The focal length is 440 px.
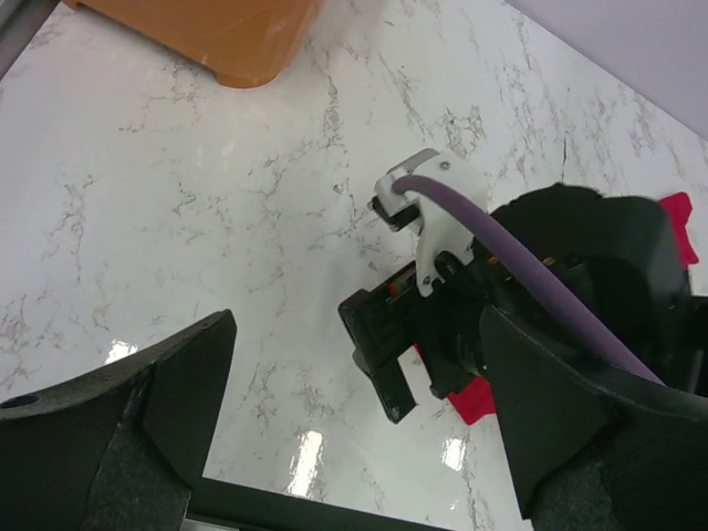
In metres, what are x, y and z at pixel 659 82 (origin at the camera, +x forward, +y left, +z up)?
(0.704, -0.493, 0.304)

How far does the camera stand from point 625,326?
16.1cm

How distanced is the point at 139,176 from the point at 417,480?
1.201 feet

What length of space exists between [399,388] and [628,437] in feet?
0.754

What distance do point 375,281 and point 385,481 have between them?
7.23 inches

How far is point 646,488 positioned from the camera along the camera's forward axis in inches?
2.54

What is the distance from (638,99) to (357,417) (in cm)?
71.6

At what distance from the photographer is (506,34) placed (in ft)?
2.043

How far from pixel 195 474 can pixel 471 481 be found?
1.219ft

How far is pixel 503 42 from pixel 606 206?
22.05 inches

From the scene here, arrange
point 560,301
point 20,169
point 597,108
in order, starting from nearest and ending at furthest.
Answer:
point 560,301 < point 20,169 < point 597,108

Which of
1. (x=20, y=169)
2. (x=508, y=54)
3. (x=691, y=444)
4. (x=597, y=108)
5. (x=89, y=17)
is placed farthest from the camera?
(x=597, y=108)

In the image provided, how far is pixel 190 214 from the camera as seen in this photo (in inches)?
14.83

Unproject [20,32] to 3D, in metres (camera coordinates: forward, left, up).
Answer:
(0.360, 0.284, 0.196)

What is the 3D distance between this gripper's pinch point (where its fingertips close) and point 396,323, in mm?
127

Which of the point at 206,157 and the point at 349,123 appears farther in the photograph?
the point at 349,123

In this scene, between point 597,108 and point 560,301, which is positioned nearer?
point 560,301

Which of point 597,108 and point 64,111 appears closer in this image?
point 64,111

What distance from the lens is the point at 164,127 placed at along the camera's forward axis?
1.270 ft

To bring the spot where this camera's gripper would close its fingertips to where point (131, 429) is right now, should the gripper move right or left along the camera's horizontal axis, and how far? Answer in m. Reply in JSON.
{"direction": "left", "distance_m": 0.043}

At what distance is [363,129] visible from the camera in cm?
47.5

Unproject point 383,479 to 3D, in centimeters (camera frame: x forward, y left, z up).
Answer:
(38.4, -2.1, -18.9)

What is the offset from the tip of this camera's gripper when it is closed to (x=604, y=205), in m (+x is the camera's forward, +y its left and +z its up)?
(0.009, -0.092, 0.041)

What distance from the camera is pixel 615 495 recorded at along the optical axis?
0.072 meters

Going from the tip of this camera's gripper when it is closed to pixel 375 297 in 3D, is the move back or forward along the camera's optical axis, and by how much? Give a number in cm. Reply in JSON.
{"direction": "forward", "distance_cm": 11.0}

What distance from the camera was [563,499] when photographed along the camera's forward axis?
0.295ft

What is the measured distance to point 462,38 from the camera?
0.582 m
